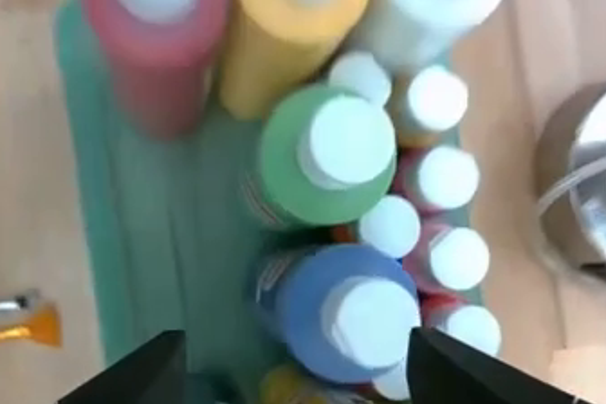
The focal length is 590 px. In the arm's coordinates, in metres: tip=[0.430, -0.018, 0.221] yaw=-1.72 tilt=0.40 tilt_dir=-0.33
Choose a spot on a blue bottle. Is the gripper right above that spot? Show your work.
Blue bottle: at (339, 307)
Spot straight below the gripper: (245, 303)
Error right in the image ≈ 0.020 m
Error up in the image ≈ 0.005 m
Image right, in the arm's axes = (cos(yaw), sin(yaw)) = (cos(-1.72), sin(-1.72)) = (-0.149, -0.989)
Image up, in the arm's axes = (-sin(yaw), cos(yaw)) = (0.989, -0.149)
Move = error right × image right + error up × image up = 0.020 × (-0.149, -0.989) + 0.005 × (0.989, -0.149) = (0.002, -0.021) m
New position = tip + move = (0.430, -0.018) + (0.002, -0.021) = (0.432, -0.039) m
Length of the move = √(0.002² + (-0.021)²) = 0.021 m
Lined up (within 0.02 m)? 0.021 ≥ 0.02, so no
